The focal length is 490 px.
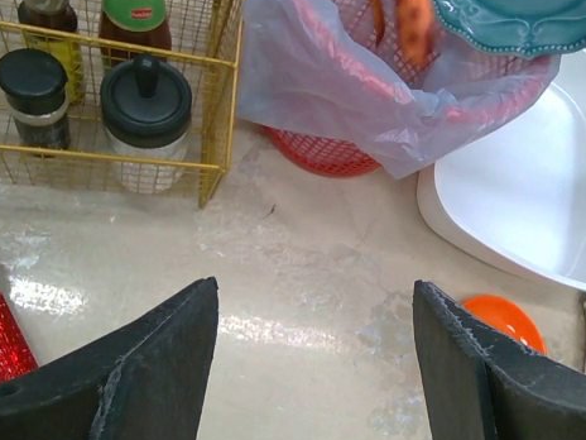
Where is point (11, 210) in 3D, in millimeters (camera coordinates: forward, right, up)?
(449, -242, 9)

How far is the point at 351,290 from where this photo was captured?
521mm

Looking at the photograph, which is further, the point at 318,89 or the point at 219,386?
the point at 219,386

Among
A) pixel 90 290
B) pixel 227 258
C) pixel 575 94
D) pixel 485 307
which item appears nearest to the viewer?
pixel 90 290

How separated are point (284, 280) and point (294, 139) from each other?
0.142 m

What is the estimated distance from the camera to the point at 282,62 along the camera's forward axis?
0.355m

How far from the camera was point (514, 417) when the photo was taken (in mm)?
64

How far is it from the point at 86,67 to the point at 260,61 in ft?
0.667

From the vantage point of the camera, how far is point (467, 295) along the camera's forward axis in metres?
0.563

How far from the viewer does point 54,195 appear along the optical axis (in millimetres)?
463

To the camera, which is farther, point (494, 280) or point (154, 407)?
point (494, 280)

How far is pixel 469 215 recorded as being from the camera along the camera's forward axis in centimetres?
59.4

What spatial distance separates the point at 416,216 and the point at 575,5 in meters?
0.276

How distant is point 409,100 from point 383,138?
0.129ft

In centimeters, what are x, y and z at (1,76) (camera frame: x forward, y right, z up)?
(34.8, -19.6, 9.7)

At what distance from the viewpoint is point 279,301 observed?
0.496 meters

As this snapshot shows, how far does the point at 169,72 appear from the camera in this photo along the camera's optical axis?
0.363 m

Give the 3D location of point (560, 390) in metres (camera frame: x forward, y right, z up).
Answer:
(0.067, 0.038, -0.024)

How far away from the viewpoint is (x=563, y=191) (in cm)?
65.3

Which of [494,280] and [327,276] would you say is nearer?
[327,276]

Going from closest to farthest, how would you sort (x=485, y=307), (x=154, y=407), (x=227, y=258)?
(x=154, y=407), (x=227, y=258), (x=485, y=307)

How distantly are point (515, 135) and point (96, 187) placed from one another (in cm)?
53.3

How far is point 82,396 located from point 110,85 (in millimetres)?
318
